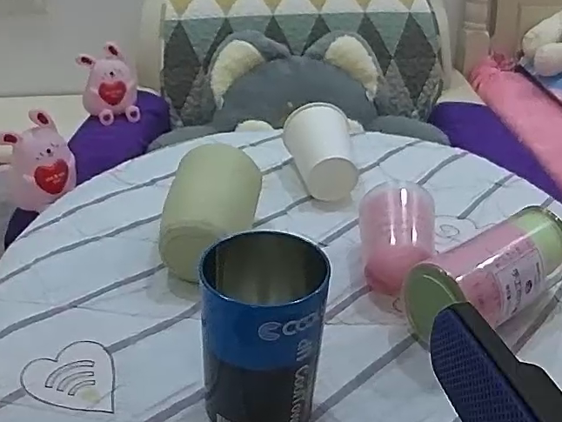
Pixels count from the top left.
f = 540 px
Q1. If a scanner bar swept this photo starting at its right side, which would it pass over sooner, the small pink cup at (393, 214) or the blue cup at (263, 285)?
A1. the small pink cup

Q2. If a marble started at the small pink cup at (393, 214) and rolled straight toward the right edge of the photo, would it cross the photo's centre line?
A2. no

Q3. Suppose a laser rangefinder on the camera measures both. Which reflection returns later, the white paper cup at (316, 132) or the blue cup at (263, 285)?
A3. the white paper cup

